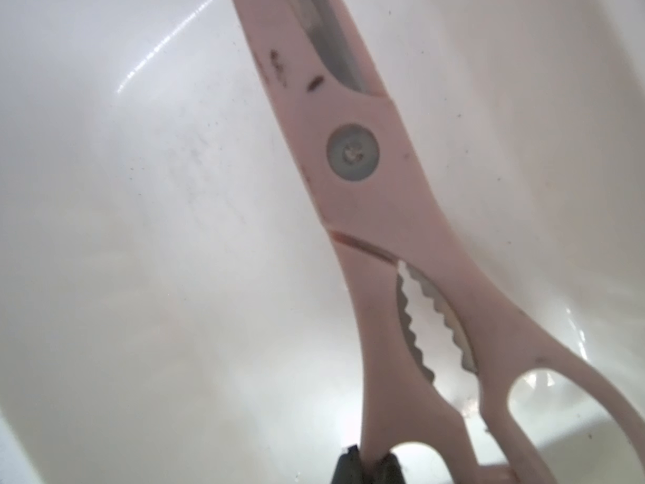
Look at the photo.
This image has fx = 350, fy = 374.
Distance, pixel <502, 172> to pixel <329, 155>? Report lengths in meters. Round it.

0.08 meters

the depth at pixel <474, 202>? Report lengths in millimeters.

122 millimeters

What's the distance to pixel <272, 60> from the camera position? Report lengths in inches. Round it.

3 inches

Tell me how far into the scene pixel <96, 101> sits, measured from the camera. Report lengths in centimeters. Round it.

16 centimeters

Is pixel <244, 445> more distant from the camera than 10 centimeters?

yes

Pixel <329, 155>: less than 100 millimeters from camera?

yes

